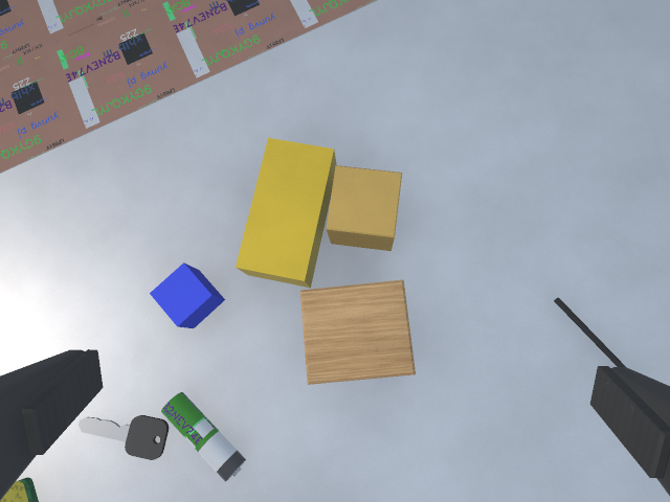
Q: What's the 3D distance the cube seen at column 363, row 207 to the battery seen at column 203, row 436?
A: 14.3 cm or so.
Q: What's the 3D distance the spot at pixel column 162, row 122 to the block seen at column 356, row 333?
A: 19.0 cm or so.
Q: What's the 3D distance the key seen at column 132, row 434 to the spot at pixel column 449, row 188?
A: 22.3 cm or so.
Q: What's the 3D distance the spot at pixel column 75, row 318 to the spot at pixel column 358, row 84?
A: 21.9 cm or so.
